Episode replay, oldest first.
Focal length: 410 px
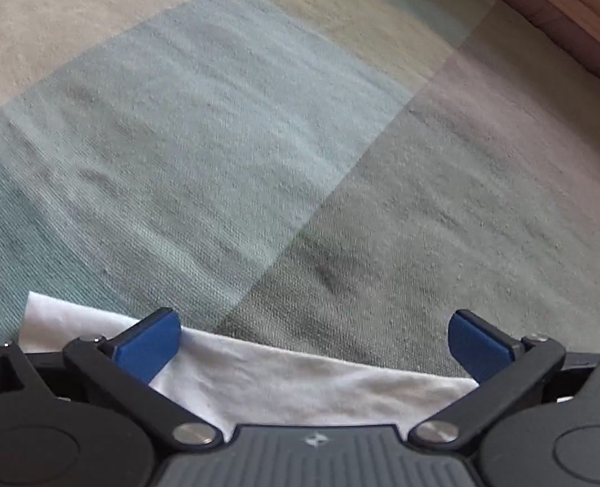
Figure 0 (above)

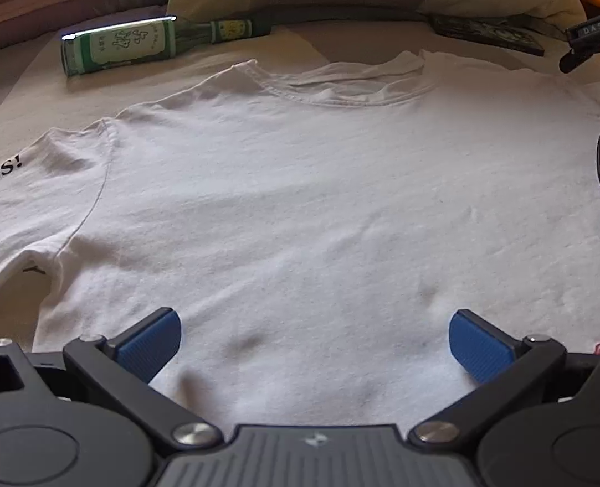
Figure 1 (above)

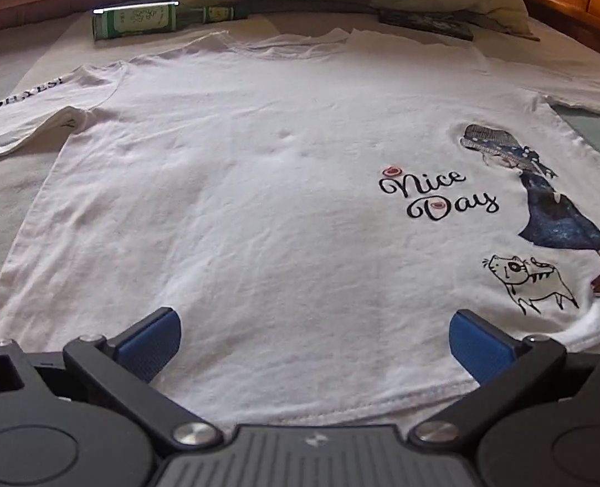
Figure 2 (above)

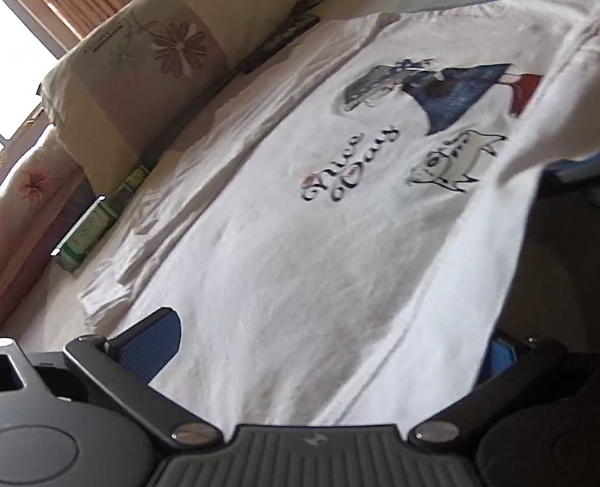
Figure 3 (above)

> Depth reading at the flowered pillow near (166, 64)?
around 0.66 meters
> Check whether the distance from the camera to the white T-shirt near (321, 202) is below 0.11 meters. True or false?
false
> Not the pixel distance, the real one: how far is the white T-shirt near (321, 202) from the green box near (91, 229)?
around 0.50 meters
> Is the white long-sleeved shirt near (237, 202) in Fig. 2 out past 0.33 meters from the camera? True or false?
false
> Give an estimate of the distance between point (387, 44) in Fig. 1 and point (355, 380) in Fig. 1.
around 0.39 meters
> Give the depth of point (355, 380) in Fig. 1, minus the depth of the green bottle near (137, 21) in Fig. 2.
-0.37 meters
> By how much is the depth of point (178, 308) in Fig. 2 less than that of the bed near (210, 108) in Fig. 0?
0.03 meters
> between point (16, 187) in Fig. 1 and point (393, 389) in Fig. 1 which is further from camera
point (16, 187) in Fig. 1
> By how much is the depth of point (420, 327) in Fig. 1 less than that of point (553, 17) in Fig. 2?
0.63 meters
